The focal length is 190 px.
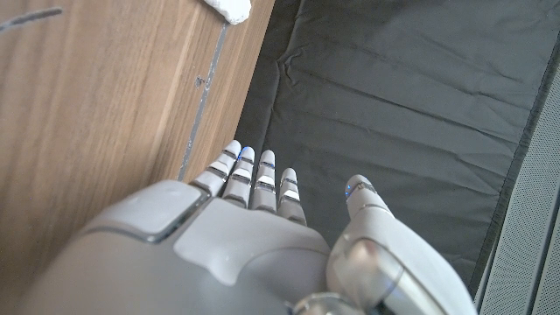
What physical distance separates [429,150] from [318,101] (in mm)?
353

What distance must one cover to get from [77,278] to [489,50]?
2.901 feet

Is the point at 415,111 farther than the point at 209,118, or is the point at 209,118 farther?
the point at 415,111

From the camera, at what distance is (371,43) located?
1.793ft

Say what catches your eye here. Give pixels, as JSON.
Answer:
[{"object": "cloth", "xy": [229, 7]}]

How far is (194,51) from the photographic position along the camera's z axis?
0.721ft

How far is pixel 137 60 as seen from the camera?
0.147 m

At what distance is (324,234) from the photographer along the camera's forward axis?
1.869 ft

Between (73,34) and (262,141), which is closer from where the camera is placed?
(73,34)

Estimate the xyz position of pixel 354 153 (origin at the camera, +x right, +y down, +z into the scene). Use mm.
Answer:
(205, -29, 560)

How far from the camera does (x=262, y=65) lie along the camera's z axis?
53.3cm

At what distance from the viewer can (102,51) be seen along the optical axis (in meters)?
0.120

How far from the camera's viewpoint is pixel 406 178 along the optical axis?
22.62 inches

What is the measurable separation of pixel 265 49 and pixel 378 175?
1.507ft

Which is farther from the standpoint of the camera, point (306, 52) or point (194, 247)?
point (306, 52)

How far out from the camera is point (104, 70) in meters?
0.124

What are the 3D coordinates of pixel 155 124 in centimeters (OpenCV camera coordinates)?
(-12.5, -3.6, 19.0)

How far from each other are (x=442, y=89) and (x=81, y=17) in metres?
0.740
